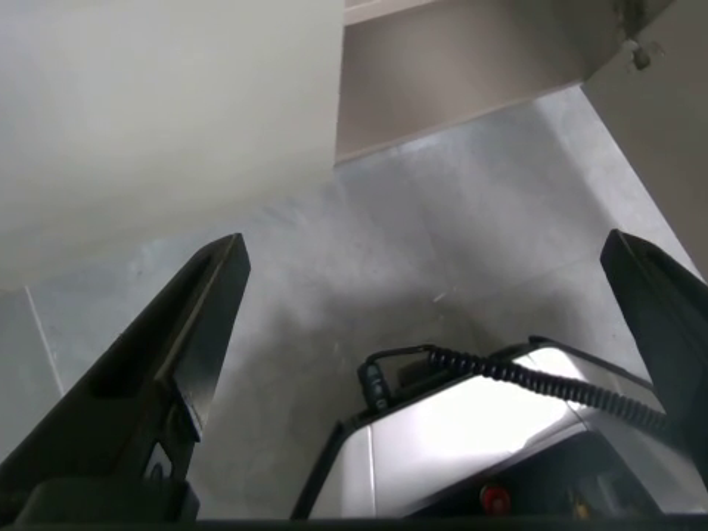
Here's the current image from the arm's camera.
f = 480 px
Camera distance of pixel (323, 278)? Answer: About 69.5 cm.
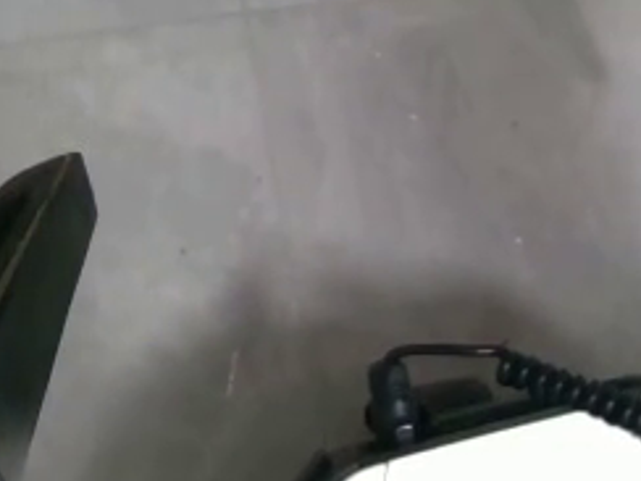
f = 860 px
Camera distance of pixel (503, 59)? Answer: About 76.0 cm.
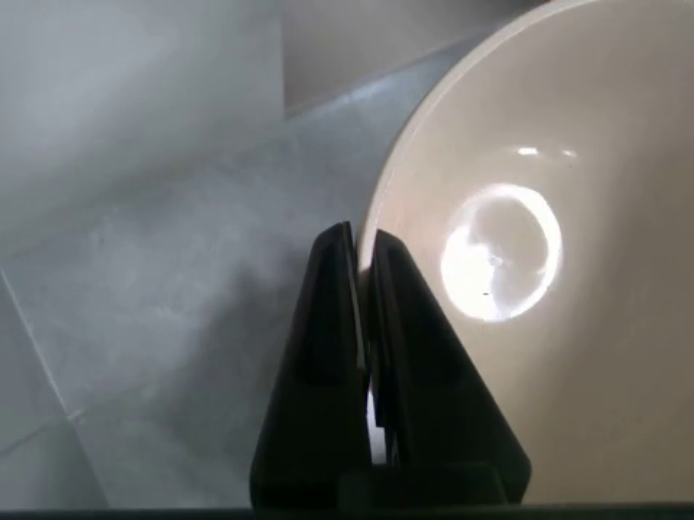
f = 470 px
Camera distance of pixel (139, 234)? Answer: About 63.5 cm.
